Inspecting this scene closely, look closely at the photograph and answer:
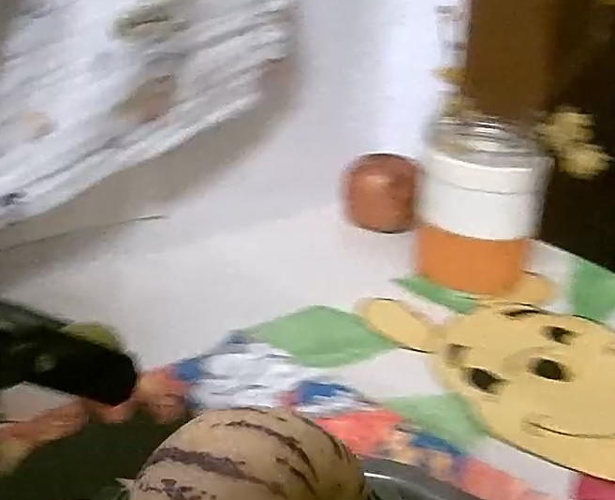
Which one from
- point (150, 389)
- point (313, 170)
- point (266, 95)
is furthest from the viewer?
point (313, 170)

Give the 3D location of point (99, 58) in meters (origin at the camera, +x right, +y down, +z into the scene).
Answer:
(-0.118, -0.114, 0.384)

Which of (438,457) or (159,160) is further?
(159,160)

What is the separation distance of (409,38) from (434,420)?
0.36 metres

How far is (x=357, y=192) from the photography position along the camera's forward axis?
542 mm

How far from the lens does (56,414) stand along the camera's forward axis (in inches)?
12.23

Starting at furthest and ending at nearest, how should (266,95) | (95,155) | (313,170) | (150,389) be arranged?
(313,170), (266,95), (95,155), (150,389)

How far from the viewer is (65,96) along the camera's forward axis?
38.4 centimetres

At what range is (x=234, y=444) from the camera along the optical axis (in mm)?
120

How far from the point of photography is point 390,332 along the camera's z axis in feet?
1.34

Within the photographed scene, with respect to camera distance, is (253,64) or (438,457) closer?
(438,457)

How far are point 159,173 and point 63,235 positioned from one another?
79 millimetres

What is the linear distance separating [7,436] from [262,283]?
208 mm

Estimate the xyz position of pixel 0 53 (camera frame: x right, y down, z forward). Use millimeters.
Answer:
(-169, -115, 358)

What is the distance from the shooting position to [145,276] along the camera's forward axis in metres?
0.45

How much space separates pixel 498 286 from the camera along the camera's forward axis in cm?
45.4

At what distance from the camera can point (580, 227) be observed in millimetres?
644

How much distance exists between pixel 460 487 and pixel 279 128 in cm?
33.3

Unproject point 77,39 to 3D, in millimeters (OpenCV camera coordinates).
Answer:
(-130, -125, 378)

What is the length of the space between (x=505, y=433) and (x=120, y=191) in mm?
290

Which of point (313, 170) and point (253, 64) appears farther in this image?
point (313, 170)

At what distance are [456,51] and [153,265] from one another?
11.66 inches

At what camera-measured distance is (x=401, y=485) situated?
0.27 metres
